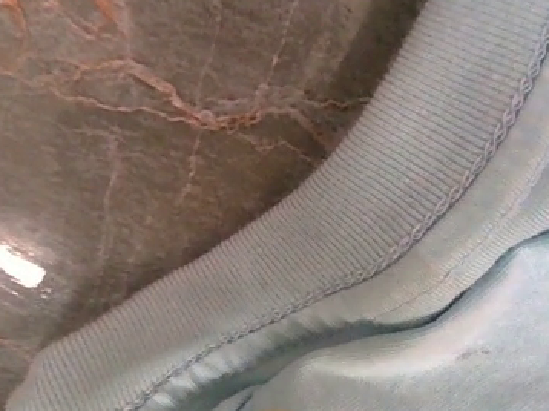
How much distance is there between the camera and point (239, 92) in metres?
0.10

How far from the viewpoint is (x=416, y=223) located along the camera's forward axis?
0.10 meters

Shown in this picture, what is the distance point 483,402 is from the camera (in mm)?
121

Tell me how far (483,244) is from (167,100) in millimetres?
57

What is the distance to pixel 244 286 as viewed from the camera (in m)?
0.10

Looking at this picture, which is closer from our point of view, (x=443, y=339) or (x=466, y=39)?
(x=466, y=39)

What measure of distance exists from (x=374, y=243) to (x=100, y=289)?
0.162 feet

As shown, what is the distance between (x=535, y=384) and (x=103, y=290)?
87 mm

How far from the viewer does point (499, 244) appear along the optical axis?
0.337 ft

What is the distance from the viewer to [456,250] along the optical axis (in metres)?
0.10

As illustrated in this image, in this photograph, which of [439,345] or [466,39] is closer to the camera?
[466,39]

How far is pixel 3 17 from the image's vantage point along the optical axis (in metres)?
0.09

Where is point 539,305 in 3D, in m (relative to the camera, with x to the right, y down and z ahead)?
(0.048, 0.018, 0.112)

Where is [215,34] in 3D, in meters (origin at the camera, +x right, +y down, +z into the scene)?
(-0.009, -0.027, 0.095)

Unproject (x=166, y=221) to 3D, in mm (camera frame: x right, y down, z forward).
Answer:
(-19, 3, 104)

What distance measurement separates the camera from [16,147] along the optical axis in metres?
0.10

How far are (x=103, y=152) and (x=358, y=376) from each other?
0.06 metres

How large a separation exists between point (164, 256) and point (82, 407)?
2.9 cm

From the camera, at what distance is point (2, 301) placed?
10.6 centimetres

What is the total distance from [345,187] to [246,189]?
0.02m
